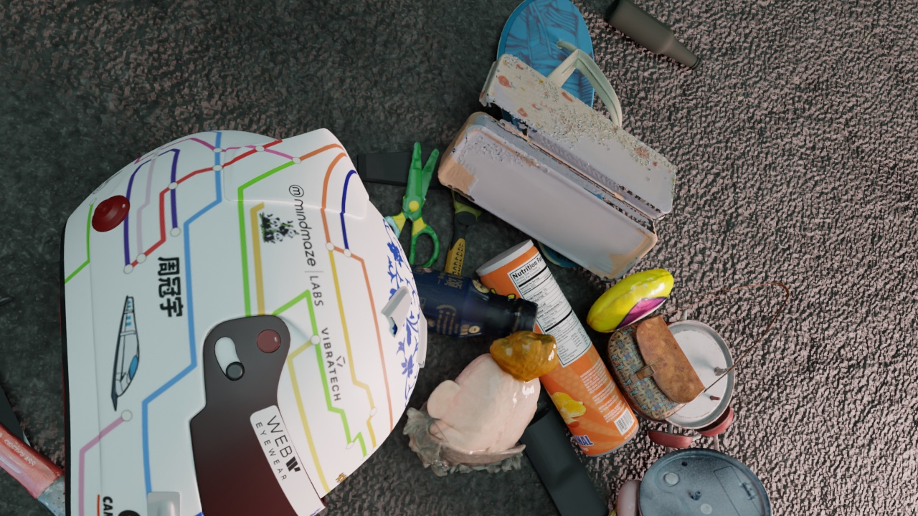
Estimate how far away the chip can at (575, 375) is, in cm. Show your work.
Edges: (501, 253), (618, 449)
Actual size across the view ≈ 22.3 cm
Size in the image = √((618 − 501)² + (449 − 253)²) = 228 px
Focal length ≈ 660 px
Distance from the camera = focal length × actual size ÷ size in the image = 660 × 22.3 ÷ 228 = 64.6 cm
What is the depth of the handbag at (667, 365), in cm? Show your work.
Edges: (610, 365), (789, 293)
Actual size across the view ≈ 18.6 cm
Size in the image = √((789 − 610)² + (365 − 293)²) = 193 px
Distance from the camera = focal length × actual size ÷ size in the image = 660 × 18.6 ÷ 193 = 63.6 cm
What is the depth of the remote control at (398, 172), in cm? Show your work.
Edges: (356, 164), (436, 170)
Actual size across the view ≈ 8.0 cm
Size in the image = √((436 − 356)² + (170 − 164)²) = 80 px
Distance from the camera = focal length × actual size ÷ size in the image = 660 × 8.0 ÷ 80 = 66.0 cm
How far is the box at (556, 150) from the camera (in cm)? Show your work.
Edges: (479, 93), (672, 207)
Actual size across the view ≈ 21.6 cm
Size in the image = √((672 − 479)² + (207 − 93)²) = 224 px
Distance from the camera = focal length × actual size ÷ size in the image = 660 × 21.6 ÷ 224 = 63.6 cm
